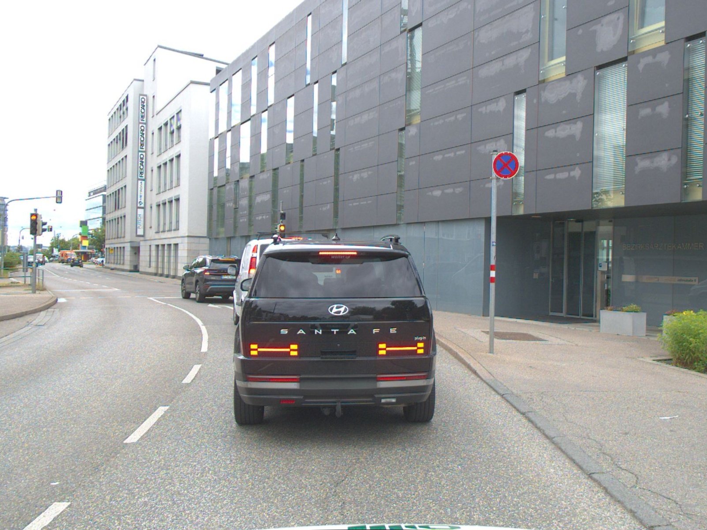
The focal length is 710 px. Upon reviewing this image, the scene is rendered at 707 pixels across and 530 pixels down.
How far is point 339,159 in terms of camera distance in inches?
1189

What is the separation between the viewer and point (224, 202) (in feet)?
151

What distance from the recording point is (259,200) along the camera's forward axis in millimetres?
39464

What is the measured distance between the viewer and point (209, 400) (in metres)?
8.06

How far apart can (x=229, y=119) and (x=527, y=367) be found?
3817 centimetres

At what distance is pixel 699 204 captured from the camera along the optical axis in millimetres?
15111

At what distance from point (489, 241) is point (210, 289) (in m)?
10.1

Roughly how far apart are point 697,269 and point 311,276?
1338 centimetres

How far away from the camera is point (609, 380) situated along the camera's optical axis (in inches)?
359

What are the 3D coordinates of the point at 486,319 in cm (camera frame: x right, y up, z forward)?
(357, -138, 1907)

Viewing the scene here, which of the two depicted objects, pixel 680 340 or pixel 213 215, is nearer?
pixel 680 340

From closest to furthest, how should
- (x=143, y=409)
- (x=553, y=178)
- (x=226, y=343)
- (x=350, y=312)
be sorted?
1. (x=350, y=312)
2. (x=143, y=409)
3. (x=226, y=343)
4. (x=553, y=178)

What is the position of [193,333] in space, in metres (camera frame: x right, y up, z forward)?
(-3.39, -1.39, 15.17)

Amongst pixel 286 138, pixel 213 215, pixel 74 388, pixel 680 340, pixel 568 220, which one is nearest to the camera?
pixel 74 388

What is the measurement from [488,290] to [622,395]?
12831mm

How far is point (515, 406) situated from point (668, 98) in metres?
9.99

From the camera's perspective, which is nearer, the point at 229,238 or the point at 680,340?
the point at 680,340

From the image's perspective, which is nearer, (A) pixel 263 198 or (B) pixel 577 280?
(B) pixel 577 280

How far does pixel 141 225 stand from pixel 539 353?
6553cm

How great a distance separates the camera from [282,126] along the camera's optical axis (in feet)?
119

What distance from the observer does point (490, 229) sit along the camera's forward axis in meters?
20.9

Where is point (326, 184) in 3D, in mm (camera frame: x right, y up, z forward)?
(-1166, 3358, 31111)

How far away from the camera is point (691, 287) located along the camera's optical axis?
1787 centimetres
